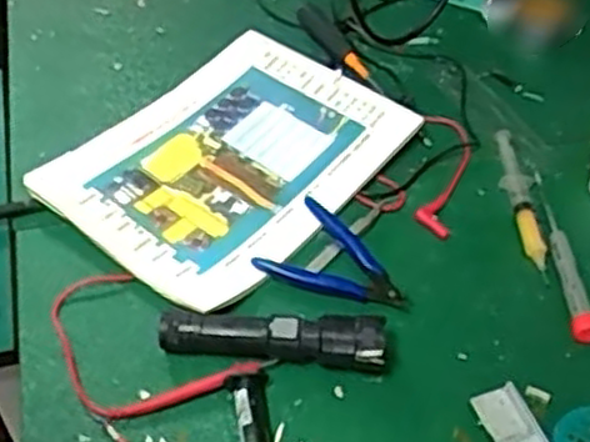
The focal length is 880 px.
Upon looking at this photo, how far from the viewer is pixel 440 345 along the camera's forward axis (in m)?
0.664

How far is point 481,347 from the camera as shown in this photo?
660 mm

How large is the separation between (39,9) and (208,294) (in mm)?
487

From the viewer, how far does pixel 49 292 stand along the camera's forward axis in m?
0.688

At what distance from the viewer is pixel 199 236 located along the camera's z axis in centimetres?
72.1

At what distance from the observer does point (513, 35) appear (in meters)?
0.907

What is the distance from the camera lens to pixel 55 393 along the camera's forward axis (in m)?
0.626

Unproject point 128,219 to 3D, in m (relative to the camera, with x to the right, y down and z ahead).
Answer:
(-0.139, -0.002, 0.730)

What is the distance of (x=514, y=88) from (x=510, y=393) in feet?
1.178

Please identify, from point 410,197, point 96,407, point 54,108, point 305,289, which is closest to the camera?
point 96,407

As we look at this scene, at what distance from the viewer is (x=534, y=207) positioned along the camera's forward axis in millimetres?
740

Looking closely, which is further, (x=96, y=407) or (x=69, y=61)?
(x=69, y=61)

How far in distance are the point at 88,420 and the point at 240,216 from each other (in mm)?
217

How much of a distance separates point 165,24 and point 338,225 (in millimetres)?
361

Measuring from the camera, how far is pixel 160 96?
2.773 feet

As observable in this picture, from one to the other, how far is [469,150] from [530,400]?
25.7 centimetres

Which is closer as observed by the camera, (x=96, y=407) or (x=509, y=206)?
(x=96, y=407)

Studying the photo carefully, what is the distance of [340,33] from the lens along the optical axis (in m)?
0.917

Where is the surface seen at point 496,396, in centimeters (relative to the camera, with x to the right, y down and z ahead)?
(14.3, 12.4, 62.3)

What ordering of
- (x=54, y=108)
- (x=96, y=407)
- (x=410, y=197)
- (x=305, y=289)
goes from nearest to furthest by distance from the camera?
(x=96, y=407) → (x=305, y=289) → (x=410, y=197) → (x=54, y=108)

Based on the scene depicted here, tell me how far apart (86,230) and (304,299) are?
0.192 meters

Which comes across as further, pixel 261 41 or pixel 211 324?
pixel 261 41

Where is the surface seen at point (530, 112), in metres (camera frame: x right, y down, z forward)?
(0.232, -0.106, 0.867)
